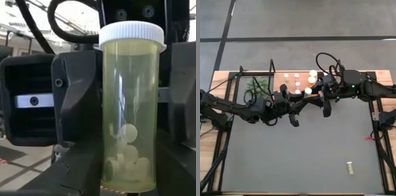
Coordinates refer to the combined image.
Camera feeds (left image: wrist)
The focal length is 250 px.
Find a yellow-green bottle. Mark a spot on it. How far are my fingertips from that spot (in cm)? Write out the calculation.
Where the fingertips would meet: pixel (127, 140), depth ≈ 11.0 cm
Yellow-green bottle: pixel (130, 109), depth ≈ 9.5 cm
Ahead = object depth − fingertip depth = 9.5 − 11.0 = -1.5 cm
Right of the fingertips ≈ 0.0 cm
Down from the fingertips ≈ -1.4 cm
Distance = √(ahead² + right² + down²) = √((-1.5)² + 0.0² + (-1.4)²) = 2.1 cm
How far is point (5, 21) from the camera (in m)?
5.54
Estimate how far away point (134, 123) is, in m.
0.09
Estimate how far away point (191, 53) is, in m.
0.14
